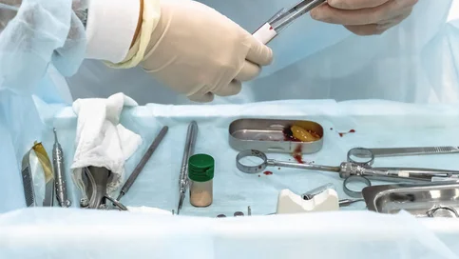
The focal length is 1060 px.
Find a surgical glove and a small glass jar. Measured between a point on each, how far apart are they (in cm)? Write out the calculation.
Surgical glove: at (200, 50), depth ~ 98.8 cm
Small glass jar: at (200, 180), depth ~ 99.4 cm
Offset in the image plane ~ 12.1 cm
Depth offset = 99.4 - 98.8 = 0.6 cm
Straight-line distance = sqrt(offset in the image plane**2 + depth offset**2) = sqrt(12.1**2 + 0.6**2) = 12.1 cm
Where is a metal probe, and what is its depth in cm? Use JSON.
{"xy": [185, 163], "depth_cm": 105.0}
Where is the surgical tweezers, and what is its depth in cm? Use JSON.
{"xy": [311, 2], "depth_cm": 105.3}
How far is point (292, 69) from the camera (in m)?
1.293
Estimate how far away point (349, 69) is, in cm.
129.1
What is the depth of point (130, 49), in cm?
94.8
